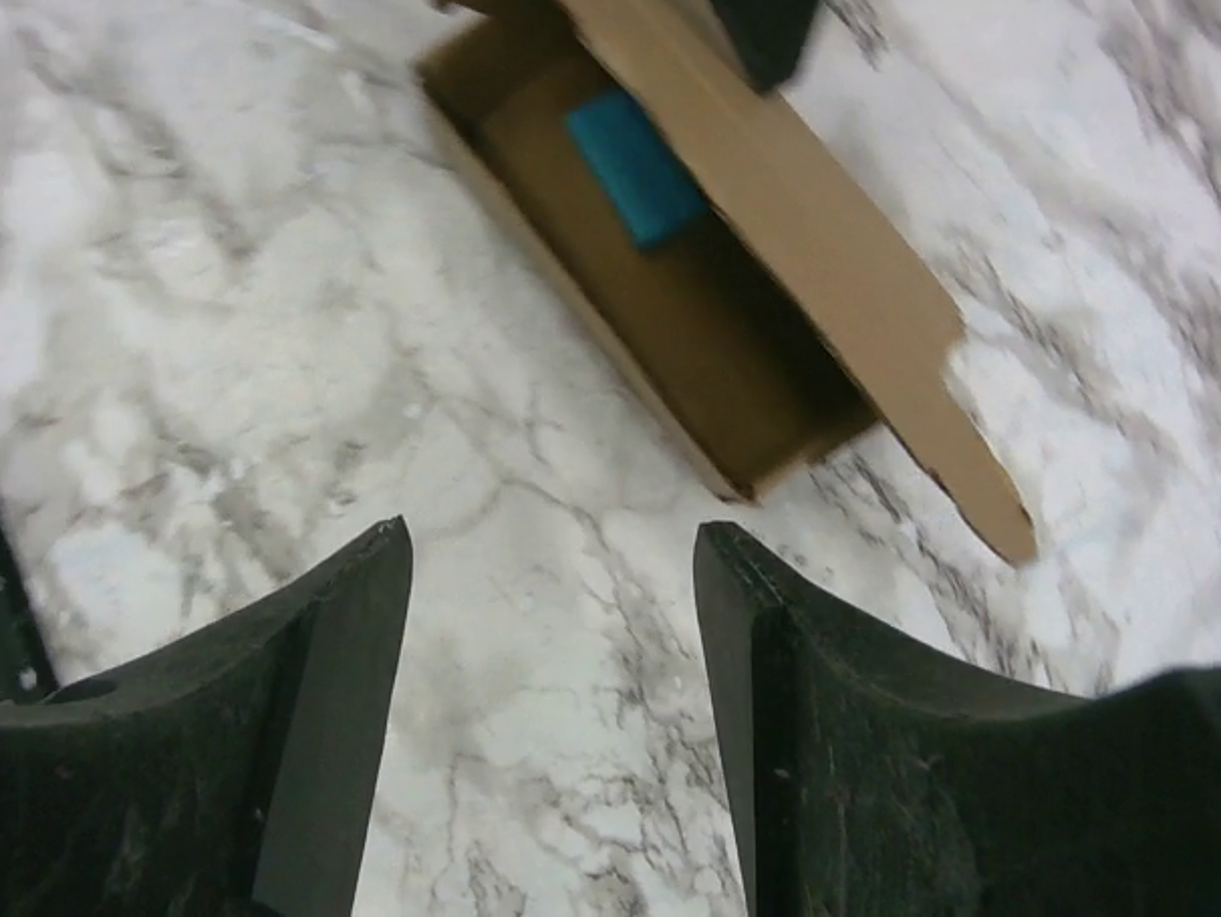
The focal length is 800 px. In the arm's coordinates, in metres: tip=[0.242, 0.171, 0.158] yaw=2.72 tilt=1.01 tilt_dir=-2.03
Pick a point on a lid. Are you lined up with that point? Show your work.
Lid: pixel (774, 182)
Spot straight below the gripper: (537, 535)
Error right in the picture: about 0.060 m
Error up in the picture: about 0.091 m
Picture right, in the arm's axes = (cos(yaw), sin(yaw)) = (cos(2.72), sin(2.72)) = (-0.912, 0.409)
Picture up, in the arm's axes = (-sin(yaw), cos(yaw)) = (-0.409, -0.912)
Move = error right * picture right + error up * picture up = 0.060 * (-0.912, 0.409) + 0.091 * (-0.409, -0.912) = (-0.092, -0.058) m
Goal = tip + move = (0.242, 0.171) + (-0.092, -0.058) = (0.150, 0.113) m
Length of the move = sqrt((-0.092)^2 + (-0.058)^2) = 0.109 m
Lined up (within 0.02 m)? 0.109 >= 0.02, so no
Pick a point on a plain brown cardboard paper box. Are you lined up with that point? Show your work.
Plain brown cardboard paper box: pixel (738, 327)
Spot straight below the gripper: (537, 535)
Error right in the picture: about 0.078 m
Error up in the picture: about 0.079 m
Picture right, in the arm's axes = (cos(yaw), sin(yaw)) = (cos(2.72), sin(2.72)) = (-0.912, 0.409)
Picture up, in the arm's axes = (-sin(yaw), cos(yaw)) = (-0.409, -0.912)
Move = error right * picture right + error up * picture up = 0.078 * (-0.912, 0.409) + 0.079 * (-0.409, -0.912) = (-0.103, -0.040) m
Goal = tip + move = (0.242, 0.171) + (-0.103, -0.040) = (0.139, 0.131) m
Length of the move = sqrt((-0.103)^2 + (-0.040)^2) = 0.110 m
Lined up (within 0.02 m)? 0.110 >= 0.02, so no
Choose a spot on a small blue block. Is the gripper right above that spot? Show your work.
Small blue block: pixel (649, 186)
Spot straight below the gripper: (537, 535)
Error right in the picture: about 0.042 m
Error up in the picture: about 0.131 m
Picture right, in the arm's axes = (cos(yaw), sin(yaw)) = (cos(2.72), sin(2.72)) = (-0.912, 0.409)
Picture up, in the arm's axes = (-sin(yaw), cos(yaw)) = (-0.409, -0.912)
Move = error right * picture right + error up * picture up = 0.042 * (-0.912, 0.409) + 0.131 * (-0.409, -0.912) = (-0.092, -0.102) m
Goal = tip + move = (0.242, 0.171) + (-0.092, -0.102) = (0.150, 0.069) m
Length of the move = sqrt((-0.092)^2 + (-0.102)^2) = 0.137 m
Lined up (within 0.02 m)? 0.137 >= 0.02, so no
